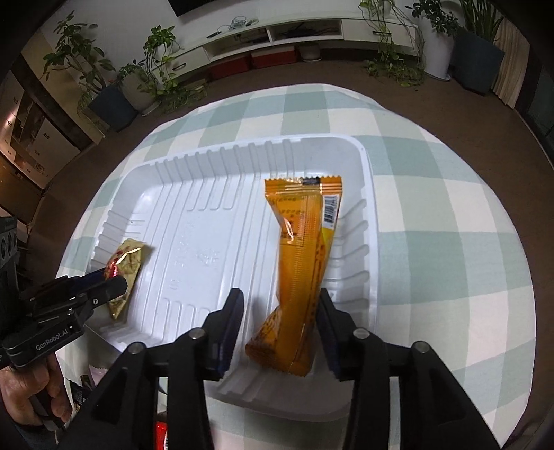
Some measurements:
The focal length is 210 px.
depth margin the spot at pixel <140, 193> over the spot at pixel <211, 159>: 4.3 cm
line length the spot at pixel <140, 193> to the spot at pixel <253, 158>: 16.4 cm
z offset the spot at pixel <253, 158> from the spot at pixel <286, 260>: 6.8 cm
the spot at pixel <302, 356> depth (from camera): 10.1 cm
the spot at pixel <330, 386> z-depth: 10.5 cm
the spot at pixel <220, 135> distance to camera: 23.1 cm
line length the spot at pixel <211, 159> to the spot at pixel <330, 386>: 20.7 cm
